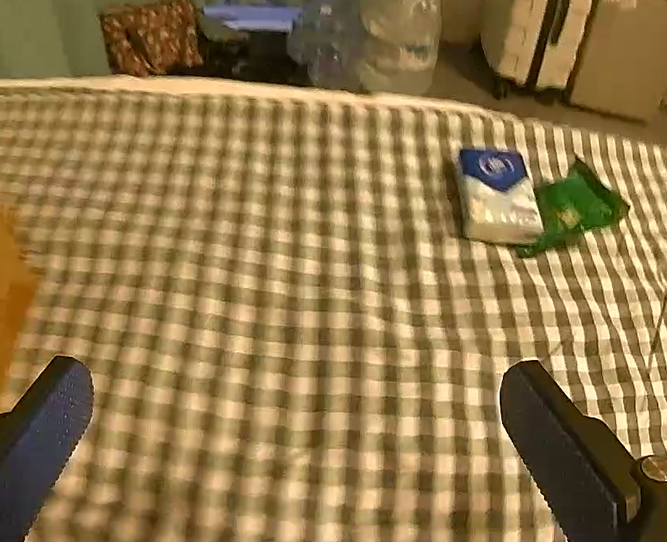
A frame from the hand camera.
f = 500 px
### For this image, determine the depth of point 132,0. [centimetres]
123.4 centimetres

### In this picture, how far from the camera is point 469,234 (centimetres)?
30.8 centimetres

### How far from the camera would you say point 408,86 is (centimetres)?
139.0 centimetres

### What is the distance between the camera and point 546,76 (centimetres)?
142.1 centimetres

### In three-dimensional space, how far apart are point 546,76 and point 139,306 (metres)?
1.543 metres

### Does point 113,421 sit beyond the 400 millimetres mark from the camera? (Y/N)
N

